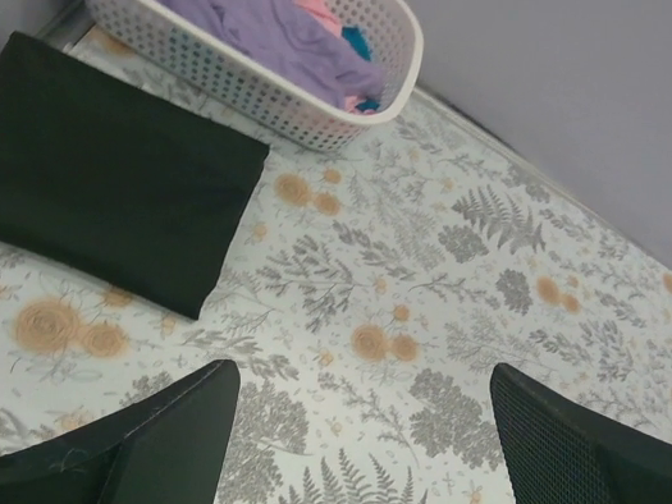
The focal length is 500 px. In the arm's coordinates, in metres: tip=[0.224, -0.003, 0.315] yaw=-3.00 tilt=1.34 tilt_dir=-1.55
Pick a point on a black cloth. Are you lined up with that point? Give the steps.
Black cloth: pixel (91, 173)
Spot straight below the gripper: (184, 476)
Offset right in the image ≈ -0.117 m
Offset up in the image ≈ 0.235 m
Image right, in the arm's axes = (cos(yaw), sin(yaw)) = (cos(-3.00), sin(-3.00)) = (-0.990, -0.141)
Image up, in the arm's axes = (-sin(yaw), cos(yaw)) = (0.141, -0.990)
Move = offset right * image right + offset up * image up = -0.117 * (-0.990, -0.141) + 0.235 * (0.141, -0.990) = (0.149, -0.216) m
New position = tip + move = (0.224, -0.003) + (0.149, -0.216) = (0.373, -0.219) m
Distance to move = sqrt(0.149^2 + (-0.216)^2) = 0.262 m
Lined up (within 0.02 m)? 0.262 >= 0.02, so no
